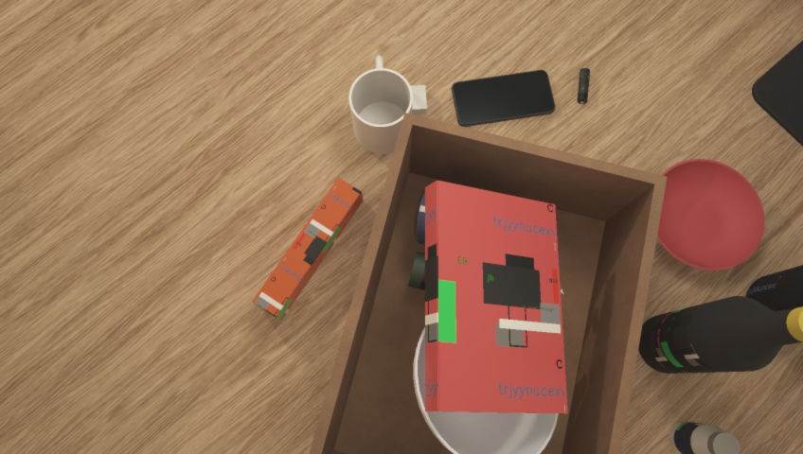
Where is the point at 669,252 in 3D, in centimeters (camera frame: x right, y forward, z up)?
(34.6, 81.2, -3.2)

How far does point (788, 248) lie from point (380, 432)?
601 mm

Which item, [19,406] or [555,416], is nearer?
[555,416]

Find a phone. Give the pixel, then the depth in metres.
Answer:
(503, 97), 0.891 metres

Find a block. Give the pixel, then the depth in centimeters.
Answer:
(419, 99), 87.7 centimeters

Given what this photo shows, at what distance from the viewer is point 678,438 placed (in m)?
0.763

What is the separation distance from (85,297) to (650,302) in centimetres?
74.5

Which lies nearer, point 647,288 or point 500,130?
point 647,288

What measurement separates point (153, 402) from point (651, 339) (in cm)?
62.8

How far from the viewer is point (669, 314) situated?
75.7cm

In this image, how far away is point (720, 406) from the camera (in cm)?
80.0

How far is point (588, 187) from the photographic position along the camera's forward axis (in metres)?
0.752

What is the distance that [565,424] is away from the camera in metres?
0.790

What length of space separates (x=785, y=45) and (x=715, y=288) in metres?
0.388

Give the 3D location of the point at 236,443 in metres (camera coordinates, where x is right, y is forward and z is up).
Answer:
(-0.207, 0.784, -0.271)

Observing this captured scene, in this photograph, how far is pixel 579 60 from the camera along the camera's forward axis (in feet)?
3.003

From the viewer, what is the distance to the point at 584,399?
745mm

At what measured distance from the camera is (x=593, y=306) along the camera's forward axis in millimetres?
808

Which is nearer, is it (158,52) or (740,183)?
(740,183)
